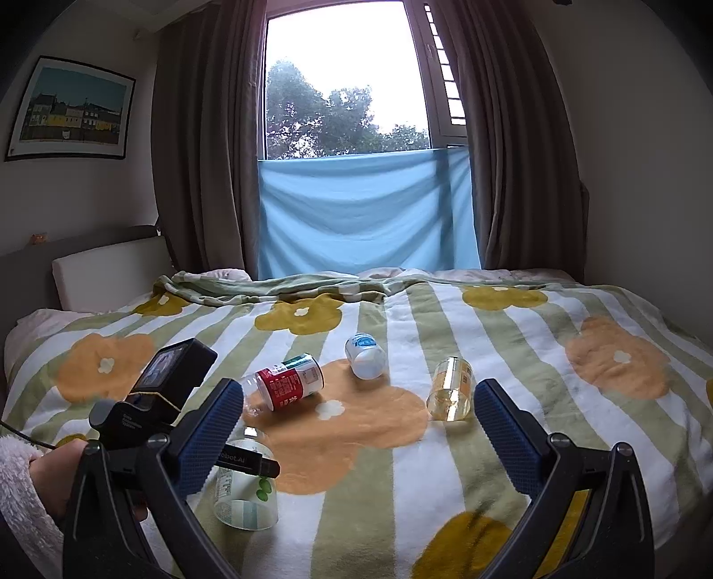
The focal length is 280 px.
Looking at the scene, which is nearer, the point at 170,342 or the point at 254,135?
the point at 170,342

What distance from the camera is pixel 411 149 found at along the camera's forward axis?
117.7 cm

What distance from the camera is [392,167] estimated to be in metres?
1.169

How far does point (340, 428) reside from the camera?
0.339 meters

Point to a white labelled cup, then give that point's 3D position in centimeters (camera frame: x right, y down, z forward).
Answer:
(366, 356), at (1.6, 8.5, 43.9)

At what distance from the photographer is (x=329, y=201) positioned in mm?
1230

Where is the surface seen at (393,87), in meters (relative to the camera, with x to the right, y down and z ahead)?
(0.189, -1.110, 1.073)

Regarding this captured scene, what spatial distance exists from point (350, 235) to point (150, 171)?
46.06 inches

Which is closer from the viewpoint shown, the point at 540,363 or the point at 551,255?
the point at 540,363

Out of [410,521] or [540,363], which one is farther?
[540,363]

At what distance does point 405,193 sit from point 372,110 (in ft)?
1.590

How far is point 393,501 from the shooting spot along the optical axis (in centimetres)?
21.7

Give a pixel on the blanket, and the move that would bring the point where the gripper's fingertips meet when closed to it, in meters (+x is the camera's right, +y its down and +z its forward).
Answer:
[446,468], offset (0.096, 0.140, 0.117)

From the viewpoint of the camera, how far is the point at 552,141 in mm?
844

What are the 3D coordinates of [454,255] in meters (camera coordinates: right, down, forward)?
(0.483, -0.241, 1.274)

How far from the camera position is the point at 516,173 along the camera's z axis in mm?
940

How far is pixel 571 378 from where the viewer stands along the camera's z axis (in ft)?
1.100

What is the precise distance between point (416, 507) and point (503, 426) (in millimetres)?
192

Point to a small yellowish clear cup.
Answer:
(452, 390)

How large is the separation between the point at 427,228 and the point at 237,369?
105.7 centimetres
